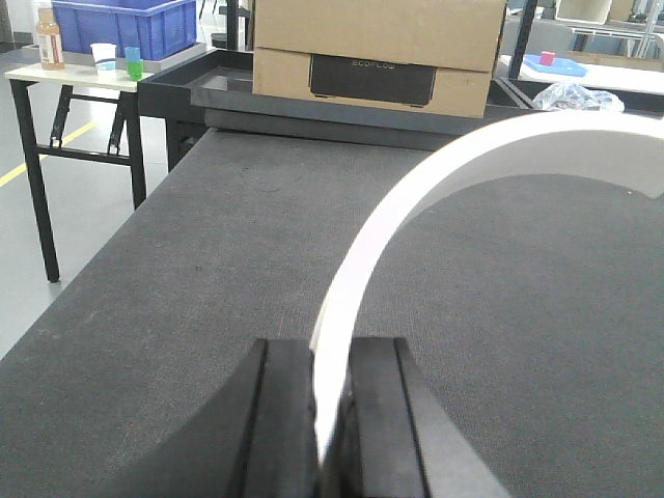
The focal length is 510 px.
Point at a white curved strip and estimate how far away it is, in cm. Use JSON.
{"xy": [616, 149], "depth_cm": 15.4}
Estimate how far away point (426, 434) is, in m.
0.076
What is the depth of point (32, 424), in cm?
39.8
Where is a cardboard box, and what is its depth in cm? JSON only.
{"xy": [420, 56], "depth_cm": 98.6}
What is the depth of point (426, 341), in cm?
51.8
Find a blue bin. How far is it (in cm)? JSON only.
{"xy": [160, 26], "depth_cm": 161.2}
